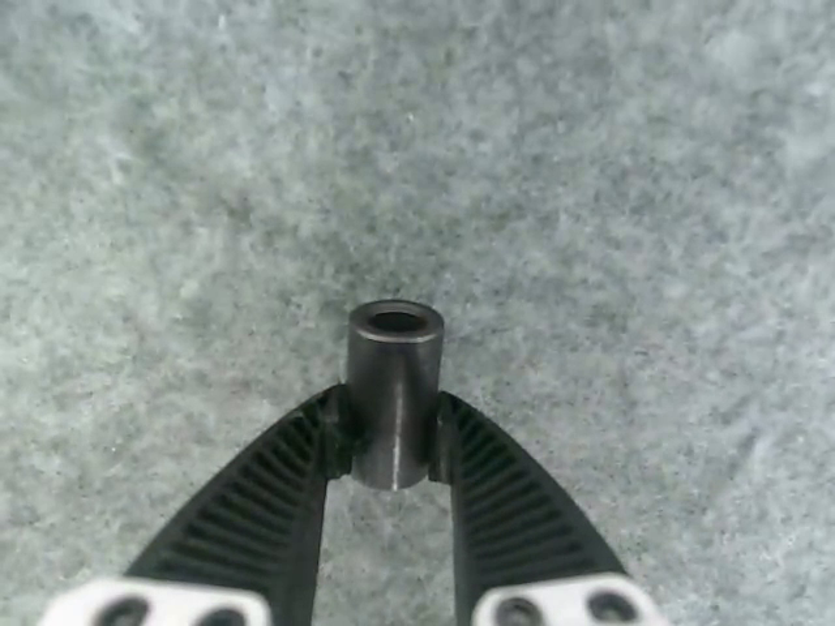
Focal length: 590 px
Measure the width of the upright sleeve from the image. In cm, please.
1.8
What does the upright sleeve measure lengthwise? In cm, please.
4.0
